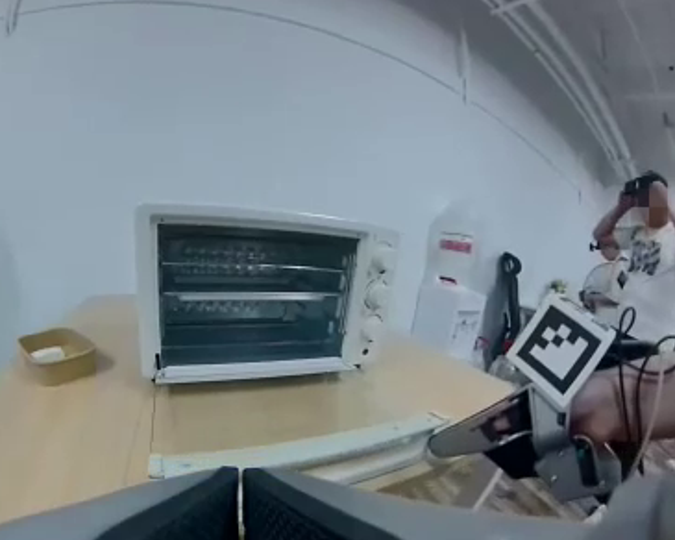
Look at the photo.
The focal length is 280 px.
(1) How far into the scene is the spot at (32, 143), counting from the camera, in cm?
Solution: About 68.9 centimetres
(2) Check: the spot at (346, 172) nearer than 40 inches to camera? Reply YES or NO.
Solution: NO
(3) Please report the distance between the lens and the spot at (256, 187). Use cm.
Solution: About 123.1 centimetres
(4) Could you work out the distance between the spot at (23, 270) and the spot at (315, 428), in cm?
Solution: About 131.9 centimetres
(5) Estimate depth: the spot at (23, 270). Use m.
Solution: About 0.690 metres
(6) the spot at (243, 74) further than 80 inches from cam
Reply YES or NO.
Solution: NO
